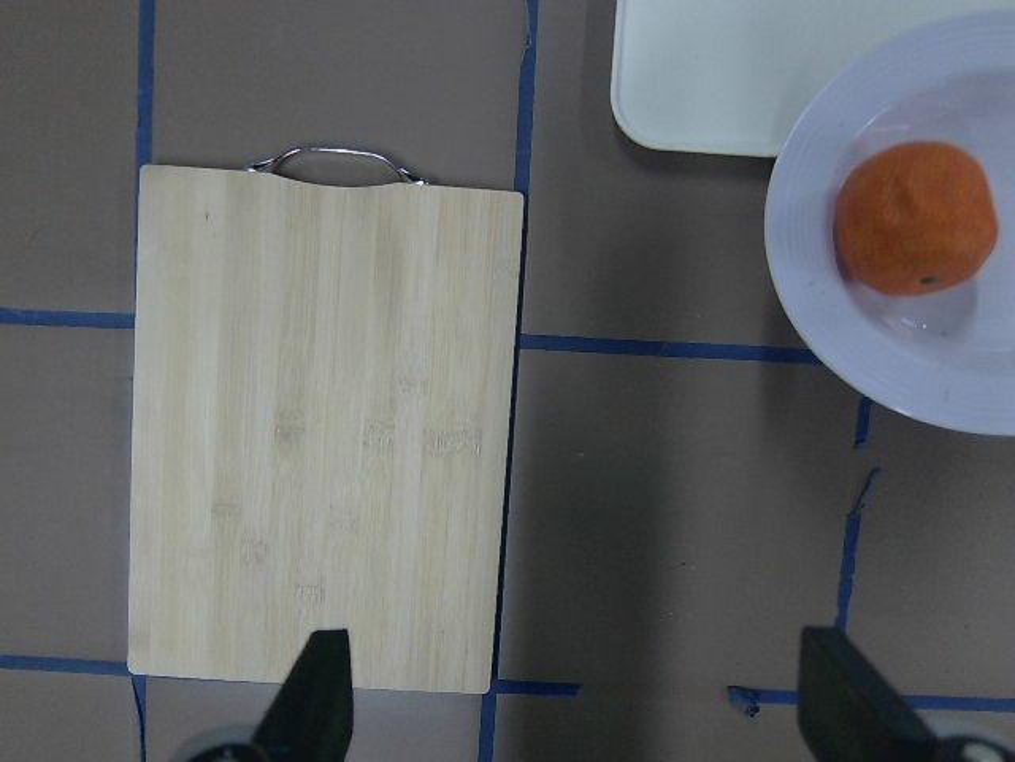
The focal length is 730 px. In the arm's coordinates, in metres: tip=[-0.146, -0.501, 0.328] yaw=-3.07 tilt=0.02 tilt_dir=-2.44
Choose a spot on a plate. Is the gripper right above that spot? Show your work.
Plate: at (931, 356)
Spot straight below the gripper: (521, 425)
Error right in the image: about 0.227 m
Error up in the image: about 0.047 m
Image right, in the arm's axes = (cos(yaw), sin(yaw)) = (cos(-3.07), sin(-3.07)) = (-0.997, -0.072)
Image up, in the arm's axes = (-sin(yaw), cos(yaw)) = (0.072, -0.997)
Move = error right * image right + error up * image up = 0.227 * (-0.997, -0.072) + 0.047 * (0.072, -0.997) = (-0.223, -0.063) m
Target = tip + move = (-0.146, -0.501) + (-0.223, -0.063) = (-0.369, -0.564) m
Distance to move = sqrt((-0.223)^2 + (-0.063)^2) = 0.232 m
Lined up (within 0.02 m)? 0.232 >= 0.02, so no
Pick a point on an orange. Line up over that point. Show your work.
Orange: at (914, 210)
Spot straight below the gripper: (521, 425)
Error right in the image: about 0.193 m
Error up in the image: about 0.122 m
Image right, in the arm's axes = (cos(yaw), sin(yaw)) = (cos(-3.07), sin(-3.07)) = (-0.997, -0.072)
Image up, in the arm's axes = (-sin(yaw), cos(yaw)) = (0.072, -0.997)
Move = error right * image right + error up * image up = 0.193 * (-0.997, -0.072) + 0.122 * (0.072, -0.997) = (-0.184, -0.136) m
Target = tip + move = (-0.146, -0.501) + (-0.184, -0.136) = (-0.330, -0.637) m
Distance to move = sqrt((-0.184)^2 + (-0.136)^2) = 0.229 m
Already lined up (within 0.02 m)? 0.229 >= 0.02, so no
